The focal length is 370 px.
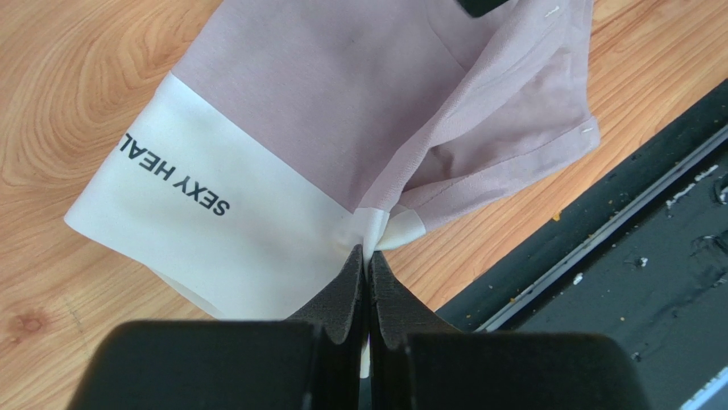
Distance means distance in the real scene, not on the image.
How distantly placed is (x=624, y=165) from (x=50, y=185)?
29.8 cm

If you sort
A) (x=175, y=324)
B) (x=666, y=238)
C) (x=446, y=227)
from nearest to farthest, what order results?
(x=175, y=324) < (x=446, y=227) < (x=666, y=238)

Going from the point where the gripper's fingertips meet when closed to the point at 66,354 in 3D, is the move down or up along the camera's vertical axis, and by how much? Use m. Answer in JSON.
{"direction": "down", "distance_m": 0.046}

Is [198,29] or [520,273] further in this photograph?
[520,273]

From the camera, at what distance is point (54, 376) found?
162 mm

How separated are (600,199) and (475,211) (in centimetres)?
9.3

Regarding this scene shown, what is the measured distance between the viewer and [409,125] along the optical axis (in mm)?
175

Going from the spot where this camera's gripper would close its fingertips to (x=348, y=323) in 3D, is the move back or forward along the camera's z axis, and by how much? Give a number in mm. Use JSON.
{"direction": "back", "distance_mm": 73}

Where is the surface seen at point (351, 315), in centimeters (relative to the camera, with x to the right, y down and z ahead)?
(-0.4, 2.4, 8.1)

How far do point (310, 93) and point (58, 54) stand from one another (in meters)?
0.101

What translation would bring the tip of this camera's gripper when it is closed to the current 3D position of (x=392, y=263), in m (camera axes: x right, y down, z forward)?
(0.013, 0.009, 0.037)

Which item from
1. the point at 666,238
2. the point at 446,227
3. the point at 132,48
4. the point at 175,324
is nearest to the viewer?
the point at 175,324

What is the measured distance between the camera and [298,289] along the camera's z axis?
0.171 meters

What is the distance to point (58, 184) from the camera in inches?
6.02

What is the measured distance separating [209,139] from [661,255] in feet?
0.833

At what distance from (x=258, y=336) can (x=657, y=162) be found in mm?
272

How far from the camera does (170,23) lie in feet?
0.503

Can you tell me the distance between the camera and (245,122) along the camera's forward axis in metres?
0.158

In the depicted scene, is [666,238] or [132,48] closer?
[132,48]

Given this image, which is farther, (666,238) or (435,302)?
(666,238)

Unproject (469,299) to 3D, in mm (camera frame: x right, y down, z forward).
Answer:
(59, 53, 217)

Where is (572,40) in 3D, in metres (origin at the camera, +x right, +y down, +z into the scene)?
(0.102, -0.084, 0.183)

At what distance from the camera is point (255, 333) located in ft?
0.110

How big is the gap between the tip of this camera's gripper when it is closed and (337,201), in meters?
0.034

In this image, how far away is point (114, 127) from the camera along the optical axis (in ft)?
0.506

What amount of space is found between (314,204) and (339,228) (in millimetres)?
16

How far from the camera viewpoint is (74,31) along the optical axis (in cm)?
14.7
